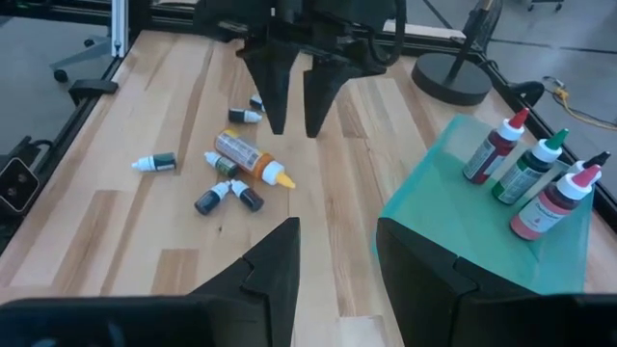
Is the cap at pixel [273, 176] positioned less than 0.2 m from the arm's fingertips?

No

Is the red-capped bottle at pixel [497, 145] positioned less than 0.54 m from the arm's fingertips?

Yes

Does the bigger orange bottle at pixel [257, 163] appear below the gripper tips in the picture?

No

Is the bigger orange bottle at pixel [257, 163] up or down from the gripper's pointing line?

Down

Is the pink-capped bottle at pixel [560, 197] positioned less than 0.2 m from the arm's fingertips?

No

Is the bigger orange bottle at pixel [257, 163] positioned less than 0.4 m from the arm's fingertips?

Yes

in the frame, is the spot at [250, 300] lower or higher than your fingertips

Lower

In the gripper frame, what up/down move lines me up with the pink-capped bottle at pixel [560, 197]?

Down 0.087 m

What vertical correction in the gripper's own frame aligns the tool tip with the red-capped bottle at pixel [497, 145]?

Down 0.049 m

